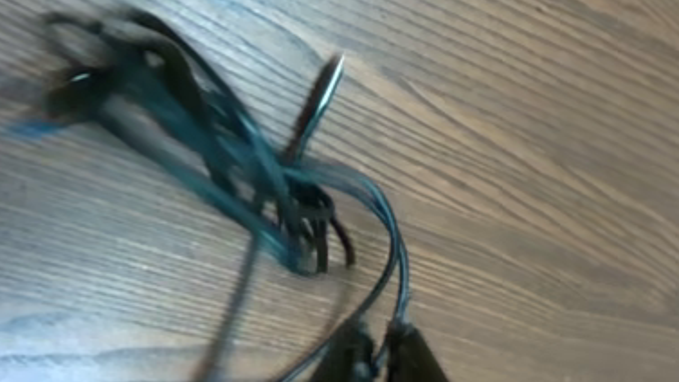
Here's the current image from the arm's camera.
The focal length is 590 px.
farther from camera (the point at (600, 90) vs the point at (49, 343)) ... The point at (600, 90).
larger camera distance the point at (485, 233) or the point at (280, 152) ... The point at (485, 233).
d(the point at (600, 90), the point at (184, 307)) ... 0.29 m.
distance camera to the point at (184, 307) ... 0.30 m.
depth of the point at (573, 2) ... 0.35 m.
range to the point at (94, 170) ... 0.27 m.
